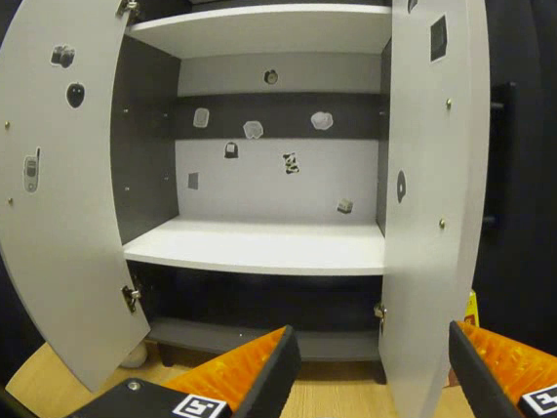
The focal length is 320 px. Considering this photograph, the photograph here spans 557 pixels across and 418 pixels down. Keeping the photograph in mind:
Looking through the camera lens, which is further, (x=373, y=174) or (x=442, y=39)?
(x=373, y=174)

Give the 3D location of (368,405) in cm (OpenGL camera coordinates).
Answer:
(13.4, -43.8, -47.2)

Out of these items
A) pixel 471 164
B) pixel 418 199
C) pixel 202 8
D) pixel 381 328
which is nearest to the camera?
pixel 471 164

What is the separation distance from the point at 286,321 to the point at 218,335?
0.141 m

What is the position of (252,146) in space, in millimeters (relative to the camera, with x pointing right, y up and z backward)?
(-66, 161, -715)

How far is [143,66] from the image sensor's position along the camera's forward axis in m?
0.531

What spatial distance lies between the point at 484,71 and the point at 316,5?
1.189ft

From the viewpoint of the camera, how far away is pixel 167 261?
50.7 cm

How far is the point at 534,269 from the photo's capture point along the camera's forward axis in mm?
788

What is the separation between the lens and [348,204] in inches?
28.24

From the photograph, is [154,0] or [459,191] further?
[154,0]

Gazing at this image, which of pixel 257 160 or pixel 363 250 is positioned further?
pixel 257 160

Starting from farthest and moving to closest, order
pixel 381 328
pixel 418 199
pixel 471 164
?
pixel 381 328, pixel 418 199, pixel 471 164

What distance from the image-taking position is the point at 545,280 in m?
0.735

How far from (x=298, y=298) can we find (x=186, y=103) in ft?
1.912

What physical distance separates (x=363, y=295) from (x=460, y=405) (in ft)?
1.185

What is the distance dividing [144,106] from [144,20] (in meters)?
0.204

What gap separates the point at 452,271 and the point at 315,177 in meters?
0.538

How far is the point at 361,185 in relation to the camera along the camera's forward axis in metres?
0.701

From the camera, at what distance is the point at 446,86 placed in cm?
18.6

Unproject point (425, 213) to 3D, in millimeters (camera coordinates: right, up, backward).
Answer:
(128, -6, -250)

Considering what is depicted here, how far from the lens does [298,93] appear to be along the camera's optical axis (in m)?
0.665

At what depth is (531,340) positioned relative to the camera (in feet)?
2.514
